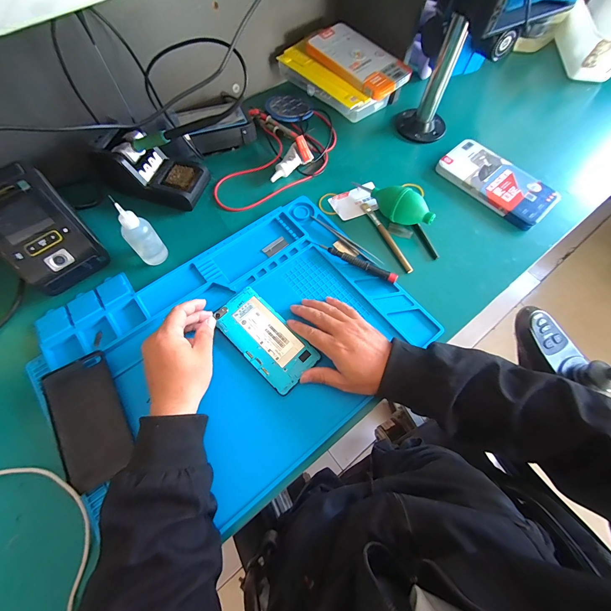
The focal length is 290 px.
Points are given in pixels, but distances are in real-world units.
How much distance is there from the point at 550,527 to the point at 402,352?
39.8 cm

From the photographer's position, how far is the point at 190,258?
444mm

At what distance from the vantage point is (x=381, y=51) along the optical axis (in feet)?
1.692

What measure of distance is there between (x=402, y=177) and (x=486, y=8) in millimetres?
219

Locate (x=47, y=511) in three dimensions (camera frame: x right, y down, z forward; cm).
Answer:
(-27.1, 21.6, 31.0)

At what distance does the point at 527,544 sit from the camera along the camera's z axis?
1.119 feet

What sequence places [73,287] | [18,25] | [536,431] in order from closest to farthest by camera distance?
[18,25] < [536,431] < [73,287]

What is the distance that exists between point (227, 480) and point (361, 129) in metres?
0.619

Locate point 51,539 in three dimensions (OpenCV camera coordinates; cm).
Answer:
(-26.1, 24.1, 30.3)

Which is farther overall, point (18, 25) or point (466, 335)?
point (466, 335)

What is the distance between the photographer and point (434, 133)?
54.7 cm

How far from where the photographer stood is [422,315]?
405mm

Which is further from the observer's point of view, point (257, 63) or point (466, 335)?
point (466, 335)

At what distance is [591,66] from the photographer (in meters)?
0.588

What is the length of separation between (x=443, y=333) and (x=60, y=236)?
0.506 metres

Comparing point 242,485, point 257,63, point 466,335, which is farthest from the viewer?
point 466,335

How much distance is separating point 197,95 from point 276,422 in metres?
0.571

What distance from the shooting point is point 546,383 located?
0.290m

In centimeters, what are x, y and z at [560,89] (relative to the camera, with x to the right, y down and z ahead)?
(55.2, -46.6, 63.7)

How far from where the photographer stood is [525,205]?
46.6 centimetres

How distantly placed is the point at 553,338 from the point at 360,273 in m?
0.310

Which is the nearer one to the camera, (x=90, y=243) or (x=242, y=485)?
(x=242, y=485)

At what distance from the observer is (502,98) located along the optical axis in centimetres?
74.5
